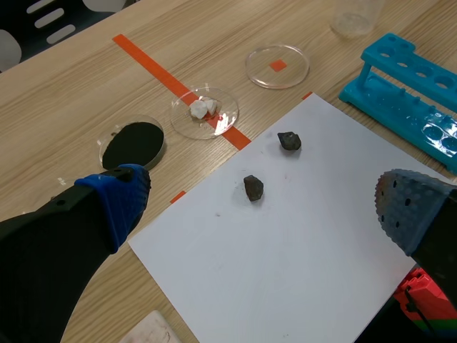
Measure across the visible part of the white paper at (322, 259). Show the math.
Actual size ~ 25.1 cm
Opposite edges: (238, 153), (370, 319)
Size in pixels = sqrt((370 - 238)**2 + (319 - 153)**2) = 212 px
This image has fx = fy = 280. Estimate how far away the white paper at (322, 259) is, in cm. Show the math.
Distance = focal length * actual size / size in pixels = 280 * 25.1 / 212 = 33.2 cm
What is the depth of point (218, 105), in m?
0.445
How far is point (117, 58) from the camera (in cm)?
51.2
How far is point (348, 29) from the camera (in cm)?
49.9
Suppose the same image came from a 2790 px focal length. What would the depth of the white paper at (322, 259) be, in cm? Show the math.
Distance = focal length * actual size / size in pixels = 2790 * 25.1 / 212 = 330.3 cm
